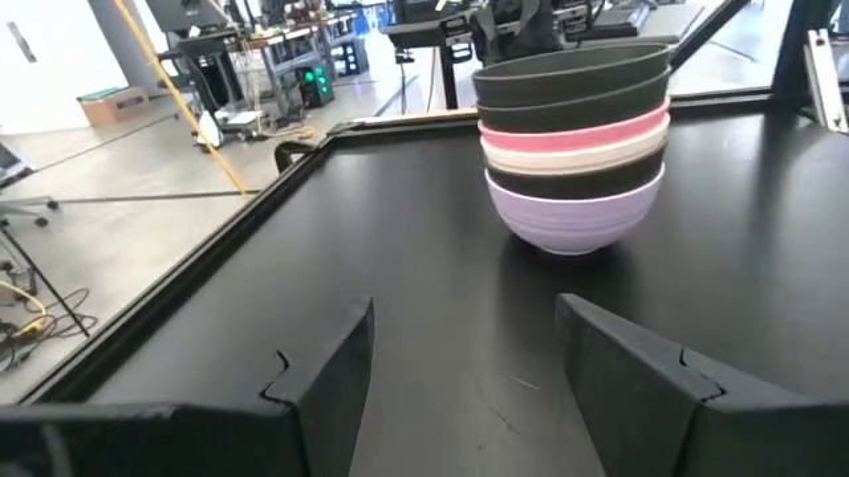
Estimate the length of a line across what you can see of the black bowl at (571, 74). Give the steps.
Actual span ≈ 13.3 cm
Edges: (477, 90), (668, 58)
Apparent span = sqrt((668 - 477)^2 + (90 - 58)^2) = 194 px
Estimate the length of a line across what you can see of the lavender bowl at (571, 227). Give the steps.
Actual span ≈ 11.7 cm
Edges: (500, 215), (649, 209)
Apparent span = sqrt((649 - 500)^2 + (215 - 209)^2) = 149 px
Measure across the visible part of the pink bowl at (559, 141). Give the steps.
Actual span ≈ 12.9 cm
Edges: (487, 141), (664, 118)
Apparent span = sqrt((664 - 487)^2 + (141 - 118)^2) = 178 px
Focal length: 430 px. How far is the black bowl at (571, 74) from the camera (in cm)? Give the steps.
Distance = focal length * actual span / apparent span = 430 * 13.3 / 194 = 29.5 cm
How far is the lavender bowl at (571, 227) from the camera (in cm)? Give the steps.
Distance = focal length * actual span / apparent span = 430 * 11.7 / 149 = 33.8 cm
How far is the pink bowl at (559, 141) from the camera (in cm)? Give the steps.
Distance = focal length * actual span / apparent span = 430 * 12.9 / 178 = 31.2 cm
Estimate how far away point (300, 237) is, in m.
0.517
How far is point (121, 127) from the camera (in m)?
5.527
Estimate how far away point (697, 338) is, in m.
0.295
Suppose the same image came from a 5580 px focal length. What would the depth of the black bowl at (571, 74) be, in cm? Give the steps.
Distance = focal length * actual span / apparent span = 5580 * 13.3 / 194 = 382.5 cm
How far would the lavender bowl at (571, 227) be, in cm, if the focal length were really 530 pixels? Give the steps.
Distance = focal length * actual span / apparent span = 530 * 11.7 / 149 = 41.6 cm
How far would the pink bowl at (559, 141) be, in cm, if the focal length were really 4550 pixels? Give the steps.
Distance = focal length * actual span / apparent span = 4550 * 12.9 / 178 = 329.7 cm
